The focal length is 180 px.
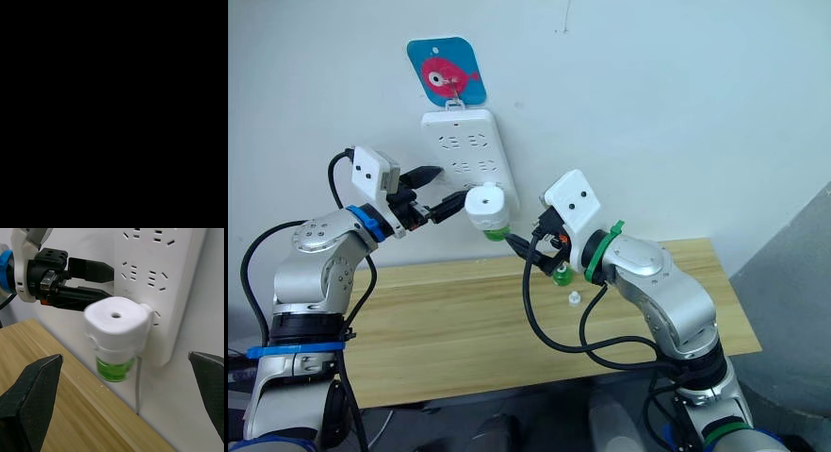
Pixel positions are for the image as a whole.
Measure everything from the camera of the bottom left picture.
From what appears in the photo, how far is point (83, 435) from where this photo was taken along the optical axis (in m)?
0.33

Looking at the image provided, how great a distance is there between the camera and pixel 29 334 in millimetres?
544

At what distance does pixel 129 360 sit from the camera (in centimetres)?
17.8

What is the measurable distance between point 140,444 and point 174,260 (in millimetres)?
308

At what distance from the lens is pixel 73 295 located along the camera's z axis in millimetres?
198

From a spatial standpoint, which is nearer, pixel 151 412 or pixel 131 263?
pixel 131 263

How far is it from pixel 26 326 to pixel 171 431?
1.648 ft

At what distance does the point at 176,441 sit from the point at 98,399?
16.7 cm

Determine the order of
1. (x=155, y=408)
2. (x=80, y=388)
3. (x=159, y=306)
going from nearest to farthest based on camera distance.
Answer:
1. (x=159, y=306)
2. (x=155, y=408)
3. (x=80, y=388)

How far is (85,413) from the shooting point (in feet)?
1.19

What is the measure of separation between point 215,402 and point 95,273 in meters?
0.21

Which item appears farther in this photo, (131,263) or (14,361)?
(14,361)

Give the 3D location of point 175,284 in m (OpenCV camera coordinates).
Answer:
(0.057, -0.050, 0.162)

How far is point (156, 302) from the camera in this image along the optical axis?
186 mm

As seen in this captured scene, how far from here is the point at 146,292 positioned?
0.623 feet

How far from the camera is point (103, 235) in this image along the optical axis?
0.24m

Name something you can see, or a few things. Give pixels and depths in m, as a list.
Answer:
- heater (118, 319): 0.162 m

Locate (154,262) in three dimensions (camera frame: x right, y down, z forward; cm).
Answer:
(3.9, -7.1, 16.7)
